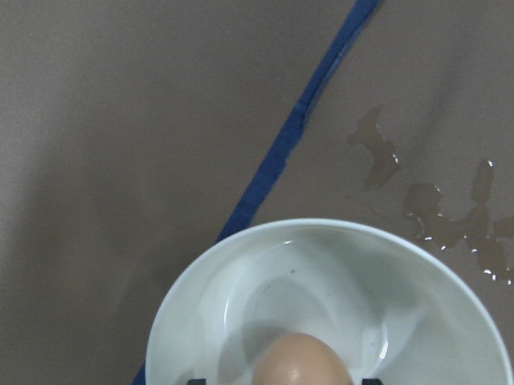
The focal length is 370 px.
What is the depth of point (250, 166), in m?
0.166
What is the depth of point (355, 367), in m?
0.166
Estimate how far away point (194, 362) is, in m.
0.163
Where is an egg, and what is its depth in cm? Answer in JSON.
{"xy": [304, 362], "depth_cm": 15.6}
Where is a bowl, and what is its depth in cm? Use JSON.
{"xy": [242, 265], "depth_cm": 16.6}
